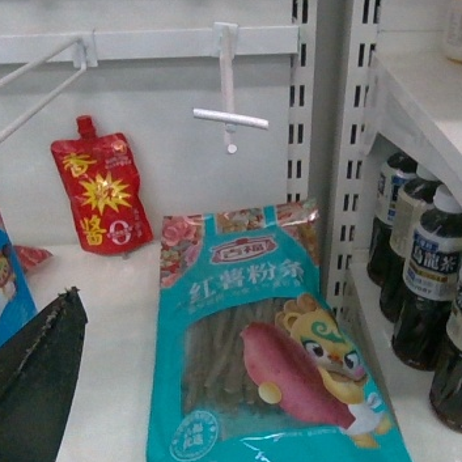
Tell me how far the end effector's fingertips are from the teal sweet-potato noodle bag @ (265,381). -> 36 centimeters
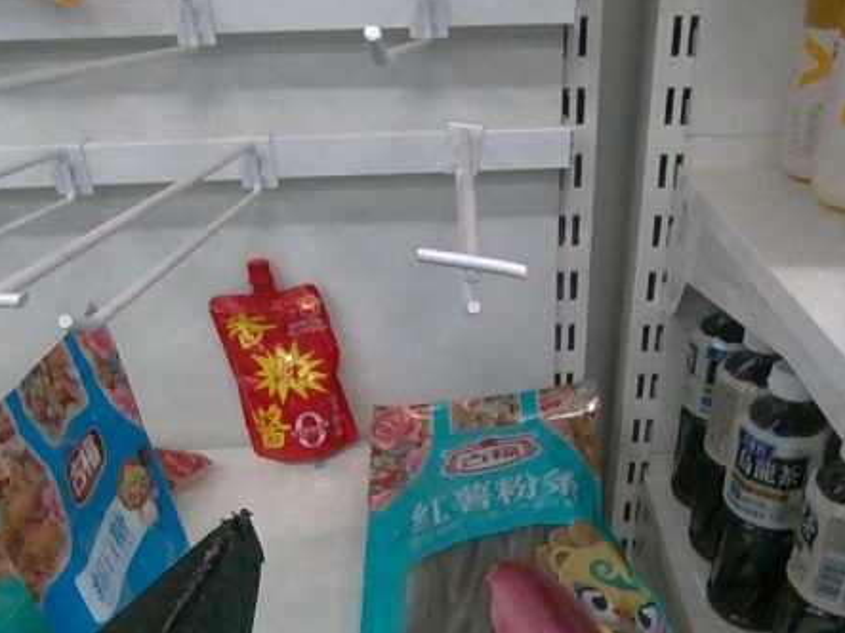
Tell me how far the end effector's fingertips are from the teal noodle packet. -> 37 centimeters
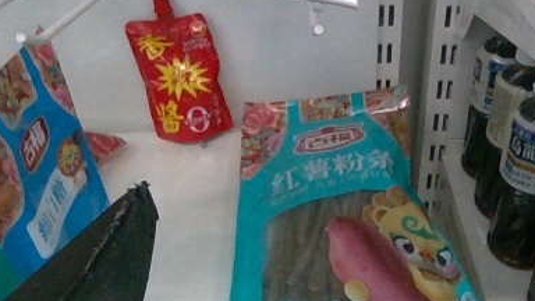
Tell me how far the end effector's fingertips are from the teal packet. -> 36 centimeters
